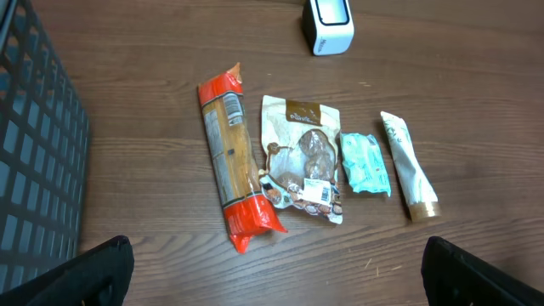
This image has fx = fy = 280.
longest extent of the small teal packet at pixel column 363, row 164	11 cm
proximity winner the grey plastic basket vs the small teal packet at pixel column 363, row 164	the grey plastic basket
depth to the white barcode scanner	56 cm
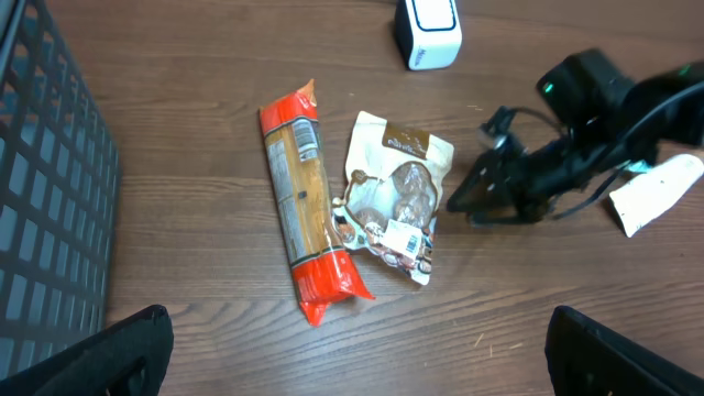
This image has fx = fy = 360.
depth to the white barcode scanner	56 cm
